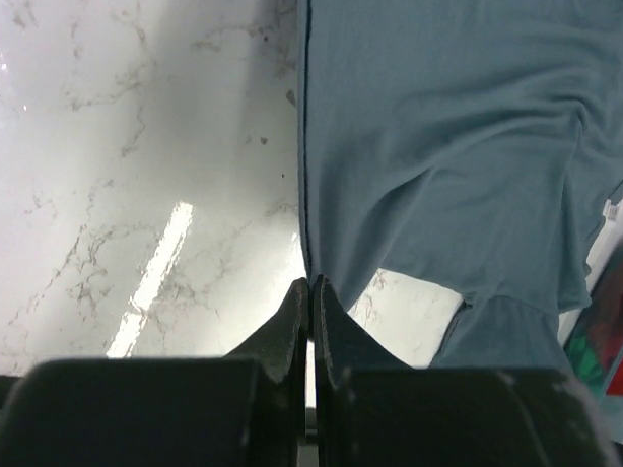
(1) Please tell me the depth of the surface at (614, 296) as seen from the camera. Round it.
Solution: 58cm.
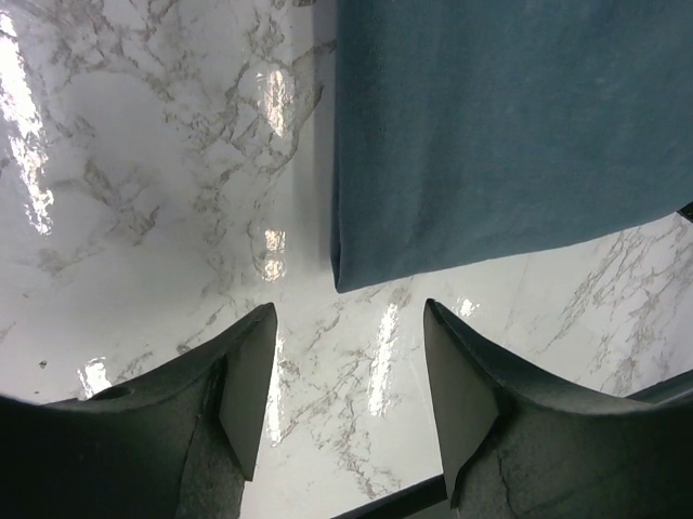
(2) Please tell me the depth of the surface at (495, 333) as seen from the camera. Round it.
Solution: 25cm.
